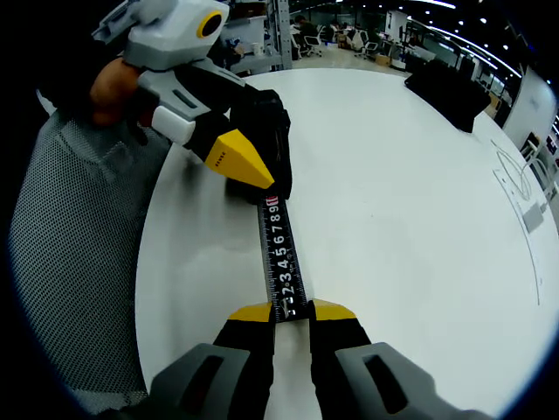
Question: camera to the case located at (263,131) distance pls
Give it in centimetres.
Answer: Approximately 12.7 centimetres.

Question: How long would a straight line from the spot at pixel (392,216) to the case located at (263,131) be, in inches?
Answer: I'd say 5.3 inches.

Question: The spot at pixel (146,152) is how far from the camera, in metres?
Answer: 0.207 metres or so.

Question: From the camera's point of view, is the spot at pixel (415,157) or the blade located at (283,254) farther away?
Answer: The spot at pixel (415,157), I'd say.

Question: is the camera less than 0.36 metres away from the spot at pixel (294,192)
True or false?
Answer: True

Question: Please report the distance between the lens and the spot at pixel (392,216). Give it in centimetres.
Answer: I'd say 15.4 centimetres.

